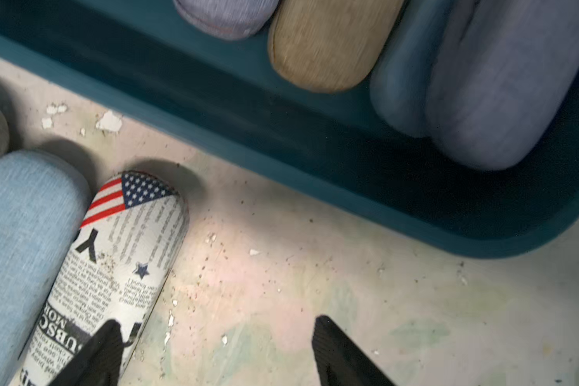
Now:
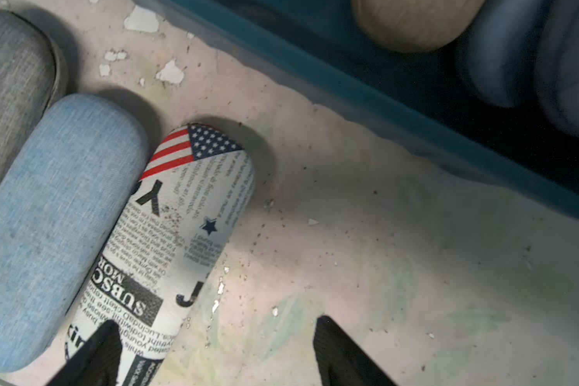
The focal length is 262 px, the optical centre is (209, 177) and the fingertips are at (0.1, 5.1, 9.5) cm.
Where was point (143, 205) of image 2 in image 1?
[81, 253]
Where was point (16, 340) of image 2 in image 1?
out of view
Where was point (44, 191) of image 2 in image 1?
out of view
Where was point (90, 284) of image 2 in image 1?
[37, 329]
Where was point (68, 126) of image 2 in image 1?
[6, 185]
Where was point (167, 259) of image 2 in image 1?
[104, 303]
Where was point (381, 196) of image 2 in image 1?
[317, 224]
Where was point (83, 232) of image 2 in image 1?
[24, 283]
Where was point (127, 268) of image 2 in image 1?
[69, 313]
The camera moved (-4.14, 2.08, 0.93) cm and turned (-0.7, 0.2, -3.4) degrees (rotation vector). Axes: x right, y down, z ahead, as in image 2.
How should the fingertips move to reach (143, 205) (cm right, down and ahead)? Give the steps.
Match in image 1: (81, 253)
Lens distortion: small
With the camera's turn undone = (81, 253) rotated by (0.7, -0.2, 3.4) degrees = (76, 242)
Shift in x = 76 - 143 = -67 px
Pixels from centre = 76 - 209 = -133 px
Depth = (focal length * move right - pixels from centre * move ahead) / shift = (262 * (-4.14) - (-133) * 0.93) / (-67) = (-1084.68 - (-123.69)) / (-67) = -960.99 / (-67) = 14.3 cm
Right of the camera = (x - centre x) * depth / focal length = (143 - 209) * 14.3 / 262 = -3.6 cm
Down from the camera = (y - centre y) * depth / focal length = (205 - 177) * 14.3 / 262 = 1.5 cm
Offset = (right, down, depth) - fingertips = (-3.6, 1.5, 14.3) - (0.1, 5.1, 9.5) = (-3.7, -3.6, 4.8) cm
Is that point where the fingertips would close? no
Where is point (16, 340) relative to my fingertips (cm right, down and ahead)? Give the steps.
Match in image 1: out of view, so can't triangulate
Depth ~ 14.1 cm
Right of the camera ~ -10.4 cm
Down from the camera ~ 8.2 cm
Offset = (right, down, depth) - fingertips = (-10.4, 8.2, 14.1) - (0.1, 5.1, 9.5) = (-10.5, 3.1, 4.6) cm
Is that point where the fingertips would close? no
